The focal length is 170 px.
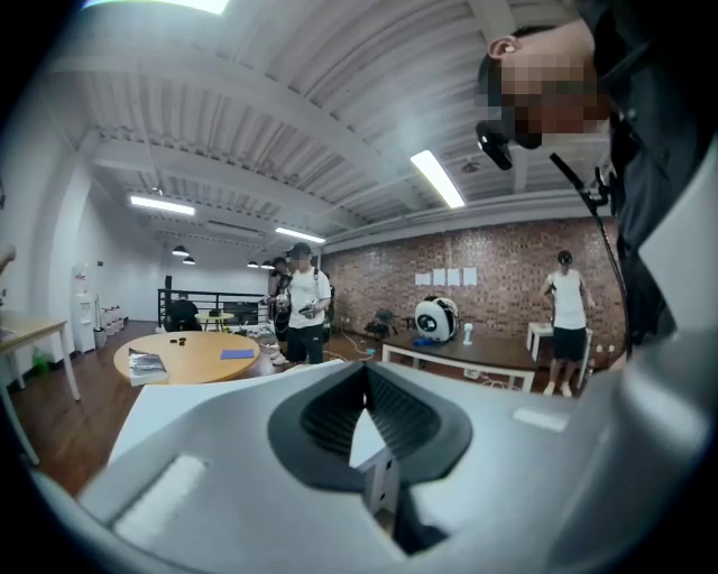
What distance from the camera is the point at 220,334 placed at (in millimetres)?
1197

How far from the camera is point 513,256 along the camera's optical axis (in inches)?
84.65

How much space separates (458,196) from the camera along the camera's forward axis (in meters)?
1.75

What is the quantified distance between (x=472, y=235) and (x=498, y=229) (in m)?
0.45

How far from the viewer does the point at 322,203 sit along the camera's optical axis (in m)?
3.08

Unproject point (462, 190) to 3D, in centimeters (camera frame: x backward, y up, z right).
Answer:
(-245.6, 153.2, 172.9)

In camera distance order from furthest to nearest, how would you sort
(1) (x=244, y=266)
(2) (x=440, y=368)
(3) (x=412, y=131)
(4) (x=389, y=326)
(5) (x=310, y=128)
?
1. (1) (x=244, y=266)
2. (4) (x=389, y=326)
3. (2) (x=440, y=368)
4. (3) (x=412, y=131)
5. (5) (x=310, y=128)

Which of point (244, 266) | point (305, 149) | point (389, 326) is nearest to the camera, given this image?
point (305, 149)

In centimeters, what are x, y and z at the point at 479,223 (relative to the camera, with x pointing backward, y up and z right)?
(-248.1, 95.3, 201.1)

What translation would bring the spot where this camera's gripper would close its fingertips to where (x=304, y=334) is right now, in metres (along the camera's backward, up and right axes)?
(-1.492, -0.498, -0.575)

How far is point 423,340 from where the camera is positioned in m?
1.35

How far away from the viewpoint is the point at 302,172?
225.1cm

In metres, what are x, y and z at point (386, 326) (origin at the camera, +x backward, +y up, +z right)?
(-3.348, -0.961, 0.507)

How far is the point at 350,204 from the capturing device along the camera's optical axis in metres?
3.31

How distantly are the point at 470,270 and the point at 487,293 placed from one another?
0.47 m

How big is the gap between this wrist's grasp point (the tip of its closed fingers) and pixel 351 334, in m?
4.20

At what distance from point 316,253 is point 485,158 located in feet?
16.18

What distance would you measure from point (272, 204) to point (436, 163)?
10.622 ft

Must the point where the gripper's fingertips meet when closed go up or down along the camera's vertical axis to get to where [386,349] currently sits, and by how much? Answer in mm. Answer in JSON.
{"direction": "down", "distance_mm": 546}

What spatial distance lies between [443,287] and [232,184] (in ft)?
12.36

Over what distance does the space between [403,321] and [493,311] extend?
1.65 m

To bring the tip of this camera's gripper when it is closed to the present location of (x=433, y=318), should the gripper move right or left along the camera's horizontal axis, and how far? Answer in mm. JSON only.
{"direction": "right", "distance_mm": 572}

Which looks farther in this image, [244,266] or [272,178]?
[244,266]

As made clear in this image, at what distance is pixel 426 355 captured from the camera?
1146 millimetres

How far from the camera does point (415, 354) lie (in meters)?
1.20

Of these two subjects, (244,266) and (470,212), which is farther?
(244,266)
